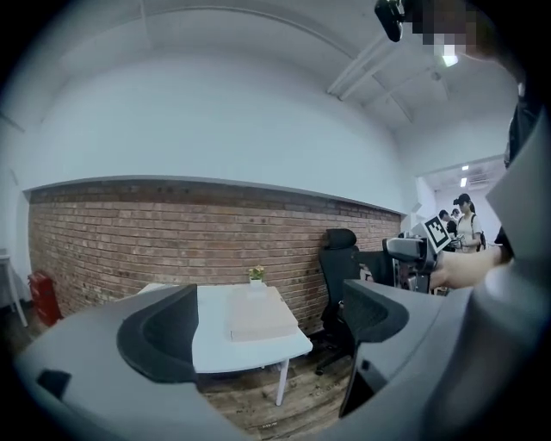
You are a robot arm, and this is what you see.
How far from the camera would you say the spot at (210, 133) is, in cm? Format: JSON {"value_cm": 68.8}
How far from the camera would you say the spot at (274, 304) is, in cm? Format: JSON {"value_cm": 52.0}
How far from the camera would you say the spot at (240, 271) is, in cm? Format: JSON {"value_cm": 85.6}
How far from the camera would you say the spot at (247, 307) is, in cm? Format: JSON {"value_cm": 49.2}
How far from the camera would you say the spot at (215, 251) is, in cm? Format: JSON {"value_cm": 80.9}
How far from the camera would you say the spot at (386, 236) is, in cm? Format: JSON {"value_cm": 156.2}
